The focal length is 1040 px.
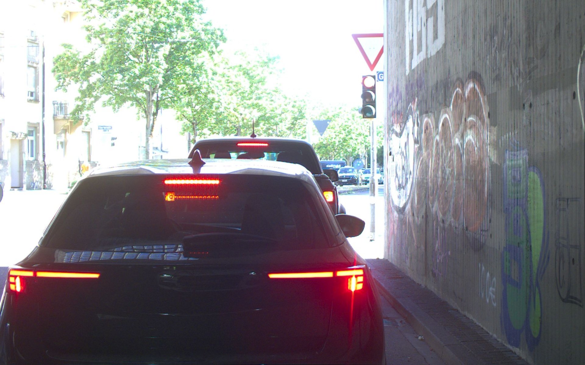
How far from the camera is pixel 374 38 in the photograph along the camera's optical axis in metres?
19.7

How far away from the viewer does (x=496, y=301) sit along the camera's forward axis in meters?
8.65

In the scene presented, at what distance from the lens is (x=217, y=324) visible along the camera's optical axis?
4.29 metres

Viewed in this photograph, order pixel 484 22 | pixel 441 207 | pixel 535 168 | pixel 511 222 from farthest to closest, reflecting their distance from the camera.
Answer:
pixel 441 207 → pixel 484 22 → pixel 511 222 → pixel 535 168

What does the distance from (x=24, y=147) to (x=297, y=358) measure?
56.0 metres

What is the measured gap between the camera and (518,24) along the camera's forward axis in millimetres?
7885

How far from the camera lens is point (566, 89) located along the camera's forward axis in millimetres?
6651

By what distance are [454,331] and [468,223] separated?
1.22m

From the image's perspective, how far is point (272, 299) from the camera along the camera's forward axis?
4320 mm

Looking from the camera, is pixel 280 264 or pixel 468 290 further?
pixel 468 290

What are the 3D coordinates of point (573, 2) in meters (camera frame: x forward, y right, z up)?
(6.47, 1.76, 1.09)

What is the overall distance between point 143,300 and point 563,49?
141 inches

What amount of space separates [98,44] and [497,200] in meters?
61.5

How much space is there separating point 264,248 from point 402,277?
9.15 m

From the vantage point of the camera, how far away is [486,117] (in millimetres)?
9080

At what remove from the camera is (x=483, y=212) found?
9.18 metres

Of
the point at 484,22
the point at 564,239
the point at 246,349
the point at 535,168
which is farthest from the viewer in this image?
the point at 484,22

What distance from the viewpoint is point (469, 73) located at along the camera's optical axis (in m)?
9.87

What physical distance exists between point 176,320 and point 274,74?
72.1 metres

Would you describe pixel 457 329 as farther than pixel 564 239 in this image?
Yes

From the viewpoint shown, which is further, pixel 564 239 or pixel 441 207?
pixel 441 207

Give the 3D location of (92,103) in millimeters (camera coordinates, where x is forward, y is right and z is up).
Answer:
(58483, -11075, 4177)

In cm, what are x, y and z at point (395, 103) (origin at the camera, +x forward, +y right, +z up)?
(1561, 157, 113)
